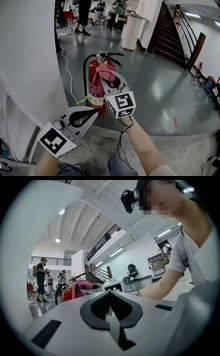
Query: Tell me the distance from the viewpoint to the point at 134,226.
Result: The camera's distance to the point at 134,226 comes out to 2.04 meters.
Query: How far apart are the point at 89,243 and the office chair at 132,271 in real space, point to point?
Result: Between the point at 89,243 and the office chair at 132,271, the distance is 6.98 meters.
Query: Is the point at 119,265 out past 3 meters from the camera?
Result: yes
